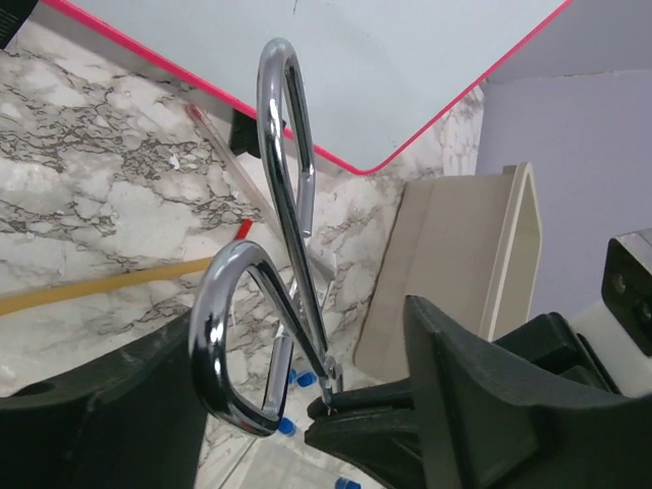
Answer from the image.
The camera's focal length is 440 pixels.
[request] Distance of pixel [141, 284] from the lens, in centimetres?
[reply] 26.4 cm
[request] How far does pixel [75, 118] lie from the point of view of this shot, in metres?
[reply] 0.223 m
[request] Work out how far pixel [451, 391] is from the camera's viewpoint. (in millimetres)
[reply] 91 mm
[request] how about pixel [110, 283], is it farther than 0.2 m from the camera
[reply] yes
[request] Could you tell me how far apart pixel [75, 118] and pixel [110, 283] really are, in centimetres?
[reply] 8.8 cm
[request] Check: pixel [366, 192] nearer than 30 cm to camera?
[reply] no
